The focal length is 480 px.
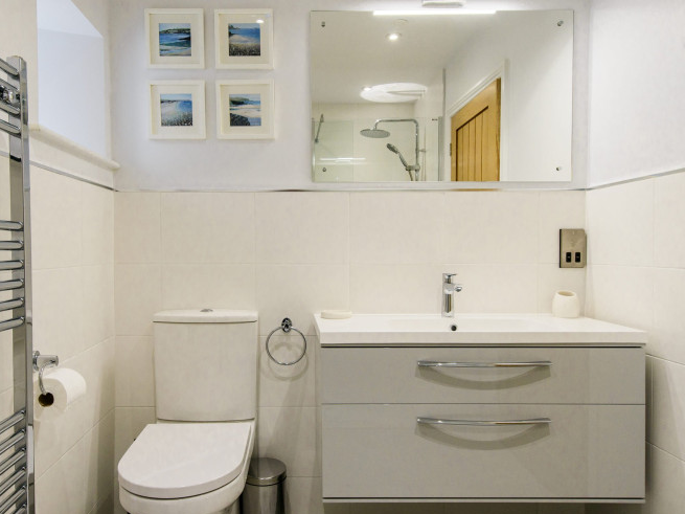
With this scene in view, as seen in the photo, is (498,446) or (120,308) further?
(120,308)

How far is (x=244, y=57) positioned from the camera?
1.93 metres

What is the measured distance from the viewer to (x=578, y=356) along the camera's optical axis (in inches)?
60.8

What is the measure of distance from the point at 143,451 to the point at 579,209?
1878 millimetres

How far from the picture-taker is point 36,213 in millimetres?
1353

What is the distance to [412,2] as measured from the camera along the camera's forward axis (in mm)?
1954

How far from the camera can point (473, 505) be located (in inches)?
78.9

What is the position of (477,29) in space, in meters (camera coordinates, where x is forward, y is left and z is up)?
(1.97, -0.56, 0.94)

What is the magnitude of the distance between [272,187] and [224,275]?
0.41 meters

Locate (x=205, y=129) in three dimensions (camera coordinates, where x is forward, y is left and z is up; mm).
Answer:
(1932, 565, 526)

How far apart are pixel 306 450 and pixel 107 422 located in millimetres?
807

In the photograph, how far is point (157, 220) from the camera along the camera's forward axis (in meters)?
1.94

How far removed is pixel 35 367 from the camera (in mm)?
1295

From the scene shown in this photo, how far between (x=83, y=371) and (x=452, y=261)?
57.5 inches

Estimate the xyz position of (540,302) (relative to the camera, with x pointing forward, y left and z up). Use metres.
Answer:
(2.01, -0.82, -0.19)

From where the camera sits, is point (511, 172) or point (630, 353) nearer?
point (630, 353)

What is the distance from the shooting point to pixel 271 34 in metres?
1.93

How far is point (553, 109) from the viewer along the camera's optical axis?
6.52 ft

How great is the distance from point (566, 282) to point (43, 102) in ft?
7.26

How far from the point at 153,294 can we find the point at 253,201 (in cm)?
56

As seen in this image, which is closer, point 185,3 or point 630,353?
point 630,353
